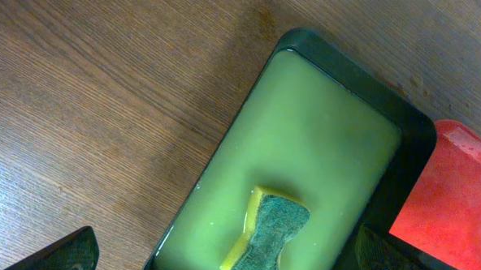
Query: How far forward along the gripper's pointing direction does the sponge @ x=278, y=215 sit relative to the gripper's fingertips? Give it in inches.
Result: 4.8 in
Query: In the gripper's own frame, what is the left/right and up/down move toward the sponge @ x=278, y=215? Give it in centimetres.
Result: Right by 4.6 cm, then down by 9.4 cm
